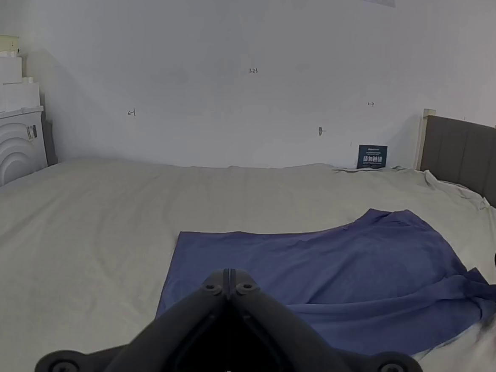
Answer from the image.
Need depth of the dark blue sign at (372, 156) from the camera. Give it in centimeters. 112.5cm.
